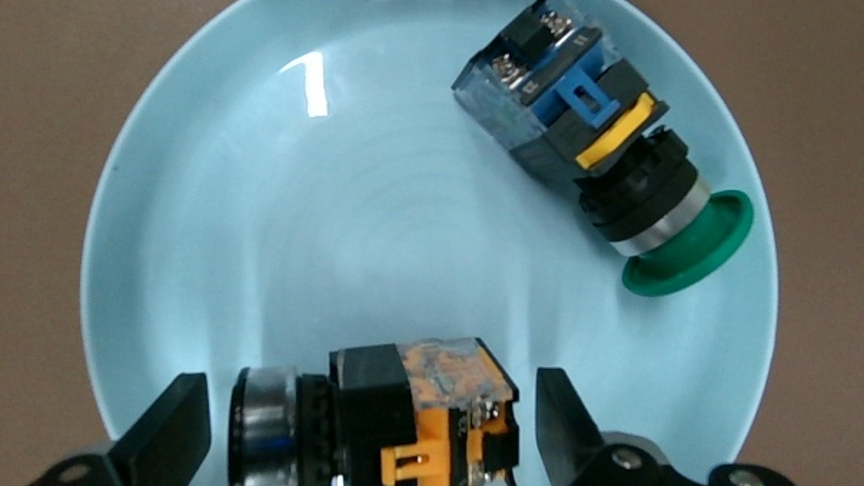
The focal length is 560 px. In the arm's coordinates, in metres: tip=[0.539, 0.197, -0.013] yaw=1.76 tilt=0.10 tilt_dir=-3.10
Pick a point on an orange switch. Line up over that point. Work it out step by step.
Orange switch: pixel (406, 426)
Going straight down, the gripper lands at: (375, 382)
Error right in the image ≈ 0.009 m
Error up in the image ≈ 0.003 m
Image right, in the arm's axes = (cos(yaw), sin(yaw)) = (cos(1.76), sin(1.76)) = (-0.188, 0.982)
Image up, in the arm's axes = (-sin(yaw), cos(yaw)) = (-0.982, -0.188)
Move = error right × image right + error up × image up = 0.009 × (-0.188, 0.982) + 0.003 × (-0.982, -0.188) = (-0.005, 0.008) m
Target = tip + move = (0.539, 0.197) + (-0.005, 0.008) = (0.534, 0.205) m
Distance to move = √((-0.005)² + 0.008²) = 0.009 m
Lined up before the move (within 0.02 m)? 0.009 < 0.02, so yes
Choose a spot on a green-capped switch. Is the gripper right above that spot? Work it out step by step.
Green-capped switch: pixel (592, 153)
Going straight down, the gripper lands at: (375, 382)
Error right in the image ≈ 0.053 m
Error up in the image ≈ 0.065 m
Image right, in the arm's axes = (cos(yaw), sin(yaw)) = (cos(1.76), sin(1.76)) = (-0.188, 0.982)
Image up, in the arm's axes = (-sin(yaw), cos(yaw)) = (-0.982, -0.188)
Move = error right × image right + error up × image up = 0.053 × (-0.188, 0.982) + 0.065 × (-0.982, -0.188) = (-0.074, 0.040) m
Target = tip + move = (0.539, 0.197) + (-0.074, 0.040) = (0.465, 0.237) m
Distance to move = √((-0.074)² + 0.040²) = 0.084 m
Lined up (within 0.02 m)? 0.084 ≥ 0.02, so no
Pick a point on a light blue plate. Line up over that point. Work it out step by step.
Light blue plate: pixel (308, 226)
Going straight down, the gripper lands at: (375, 382)
Error right in the image ≈ -0.018 m
Error up in the image ≈ 0.047 m
Image right, in the arm's axes = (cos(yaw), sin(yaw)) = (cos(1.76), sin(1.76)) = (-0.188, 0.982)
Image up, in the arm's axes = (-sin(yaw), cos(yaw)) = (-0.982, -0.188)
Move = error right × image right + error up × image up = -0.018 × (-0.188, 0.982) + 0.047 × (-0.982, -0.188) = (-0.043, -0.027) m
Target = tip + move = (0.539, 0.197) + (-0.043, -0.027) = (0.496, 0.170) m
Distance to move = √((-0.043)² + (-0.027)²) = 0.051 m
Lined up before the move (within 0.02 m)? 0.051 ≥ 0.02, so no
